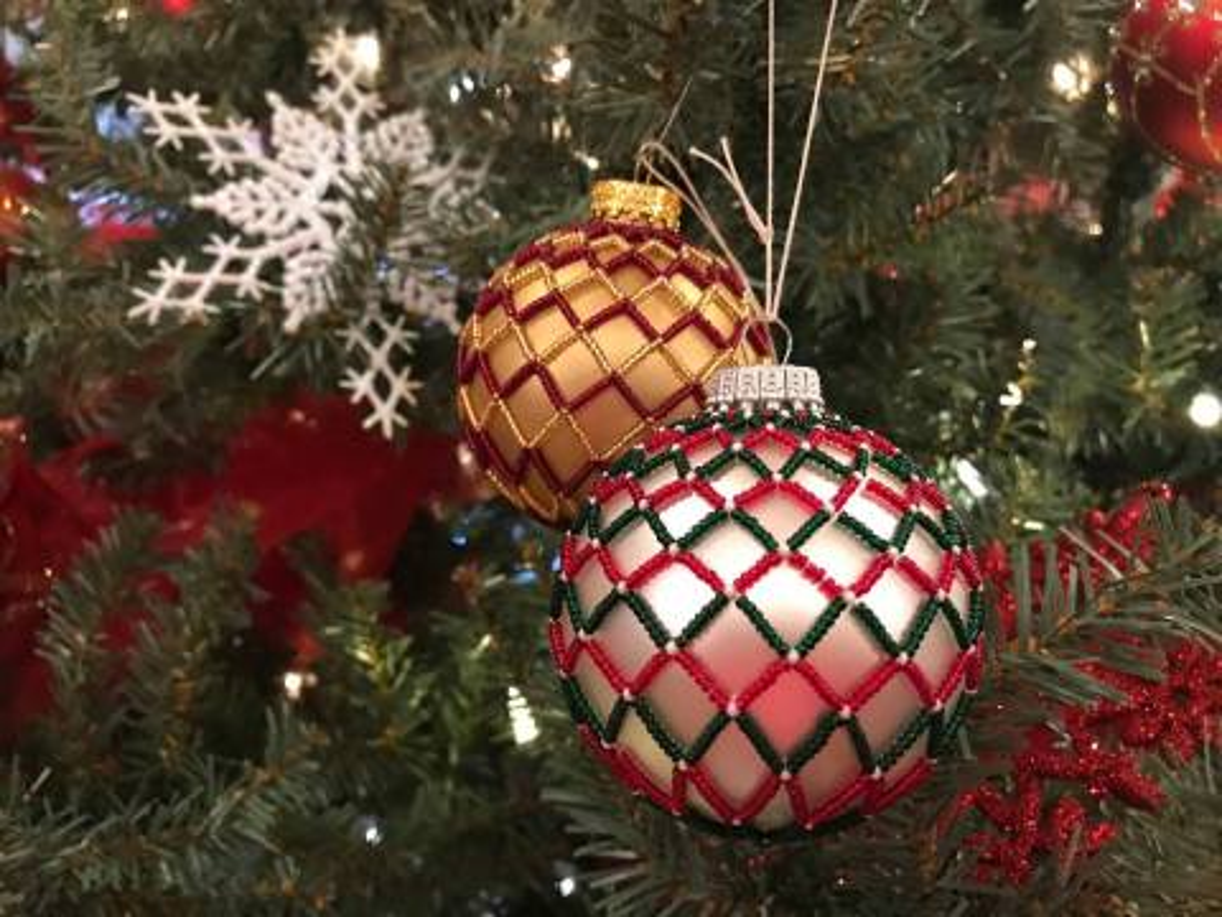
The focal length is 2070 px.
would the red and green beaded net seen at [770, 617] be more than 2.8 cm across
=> Yes
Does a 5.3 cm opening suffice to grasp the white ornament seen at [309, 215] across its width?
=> No
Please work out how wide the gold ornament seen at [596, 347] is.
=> Around 5.7 cm
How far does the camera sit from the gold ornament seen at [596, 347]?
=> Around 38.2 cm
